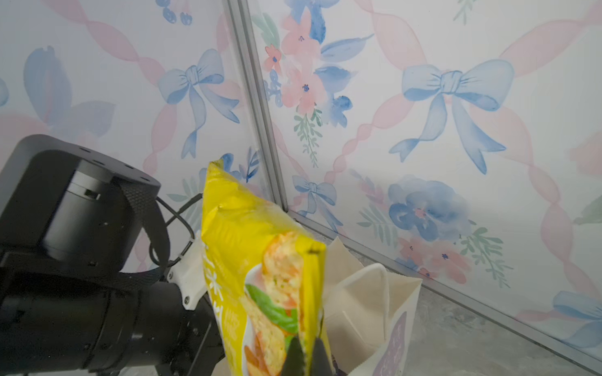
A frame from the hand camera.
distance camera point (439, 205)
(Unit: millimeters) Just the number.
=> 493
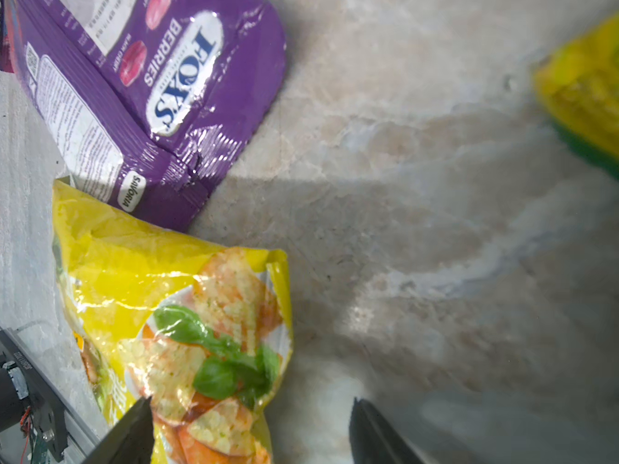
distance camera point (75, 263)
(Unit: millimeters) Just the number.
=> 98
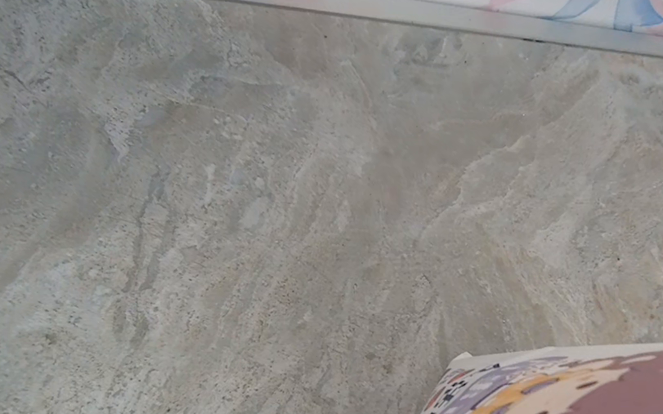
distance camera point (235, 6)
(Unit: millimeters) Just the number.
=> 422
